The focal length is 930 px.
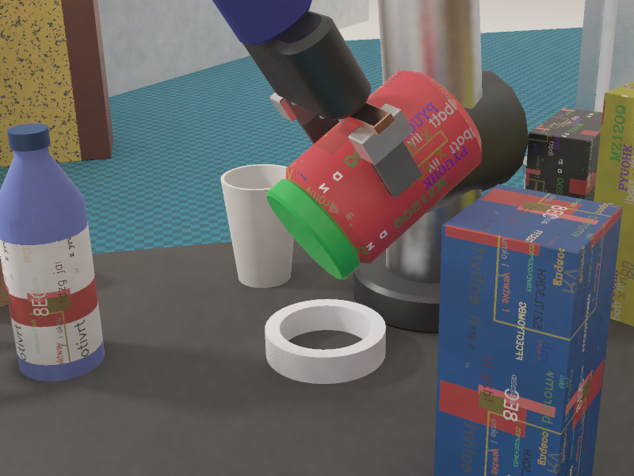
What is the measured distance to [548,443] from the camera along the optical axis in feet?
1.68

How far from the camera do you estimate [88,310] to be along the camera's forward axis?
74.1 cm

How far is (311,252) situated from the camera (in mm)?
569

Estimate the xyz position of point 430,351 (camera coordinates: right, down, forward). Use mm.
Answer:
(95, 94, 774)

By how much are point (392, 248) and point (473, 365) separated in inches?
12.20

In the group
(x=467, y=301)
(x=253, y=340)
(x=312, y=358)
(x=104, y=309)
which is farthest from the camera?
(x=104, y=309)

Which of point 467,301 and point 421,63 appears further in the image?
point 421,63

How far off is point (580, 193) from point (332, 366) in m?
0.29

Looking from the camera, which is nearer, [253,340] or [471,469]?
[471,469]

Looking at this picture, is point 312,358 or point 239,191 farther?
point 239,191

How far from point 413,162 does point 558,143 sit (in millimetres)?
369

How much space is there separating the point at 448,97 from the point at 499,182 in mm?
301

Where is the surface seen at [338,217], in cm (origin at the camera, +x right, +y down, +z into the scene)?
(1.2, -1.1, 51.8)

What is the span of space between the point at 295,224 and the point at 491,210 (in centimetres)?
11.3

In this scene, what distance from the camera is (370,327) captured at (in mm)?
772

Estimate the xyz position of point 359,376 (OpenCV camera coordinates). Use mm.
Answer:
(34, 110, 737)

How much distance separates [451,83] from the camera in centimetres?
74.7

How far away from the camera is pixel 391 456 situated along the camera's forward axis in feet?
2.11

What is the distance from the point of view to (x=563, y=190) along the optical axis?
33.58 inches

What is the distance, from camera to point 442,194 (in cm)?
54.9

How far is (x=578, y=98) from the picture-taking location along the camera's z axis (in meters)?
2.37

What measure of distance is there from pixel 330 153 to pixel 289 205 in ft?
0.13

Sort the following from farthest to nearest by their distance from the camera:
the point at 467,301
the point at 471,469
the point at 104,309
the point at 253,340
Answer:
1. the point at 104,309
2. the point at 253,340
3. the point at 471,469
4. the point at 467,301
